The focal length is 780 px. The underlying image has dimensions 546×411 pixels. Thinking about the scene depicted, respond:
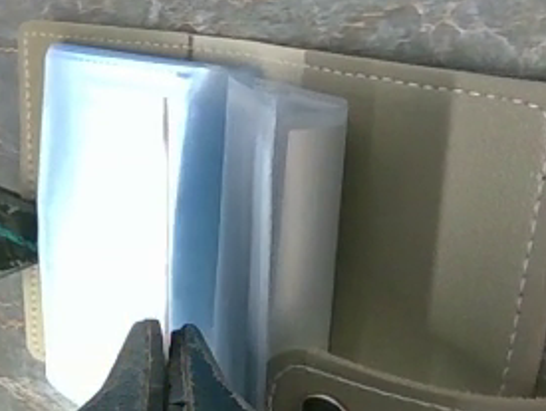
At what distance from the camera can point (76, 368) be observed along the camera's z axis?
202 mm

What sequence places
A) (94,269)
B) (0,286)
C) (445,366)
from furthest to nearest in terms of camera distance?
(0,286)
(94,269)
(445,366)

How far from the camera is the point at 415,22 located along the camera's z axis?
0.15 m

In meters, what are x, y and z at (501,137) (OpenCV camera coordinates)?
(0.040, -0.012, 0.144)

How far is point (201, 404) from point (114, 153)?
0.307ft

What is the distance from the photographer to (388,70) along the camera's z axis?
0.16m

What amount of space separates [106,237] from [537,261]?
0.320 ft

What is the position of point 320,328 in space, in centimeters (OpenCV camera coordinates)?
(0.9, 2.5, 16.0)

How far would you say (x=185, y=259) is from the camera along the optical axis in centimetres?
16.7

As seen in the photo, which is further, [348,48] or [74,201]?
[74,201]

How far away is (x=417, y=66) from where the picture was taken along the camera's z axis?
0.503 feet

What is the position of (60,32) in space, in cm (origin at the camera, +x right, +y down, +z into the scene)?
(-6.1, -5.0, 22.2)

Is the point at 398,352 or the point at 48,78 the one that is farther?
the point at 48,78

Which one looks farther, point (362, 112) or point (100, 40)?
point (100, 40)

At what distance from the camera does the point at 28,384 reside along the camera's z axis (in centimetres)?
25.6

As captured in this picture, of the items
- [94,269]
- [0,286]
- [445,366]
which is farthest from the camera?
[0,286]

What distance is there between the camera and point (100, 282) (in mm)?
191

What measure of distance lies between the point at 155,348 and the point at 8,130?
0.466ft

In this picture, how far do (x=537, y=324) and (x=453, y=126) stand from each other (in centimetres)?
3.9

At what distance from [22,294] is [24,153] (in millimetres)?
47

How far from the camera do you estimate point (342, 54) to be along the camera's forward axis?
0.540 ft

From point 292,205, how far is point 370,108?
0.03 m

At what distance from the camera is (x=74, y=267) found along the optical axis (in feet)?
0.64
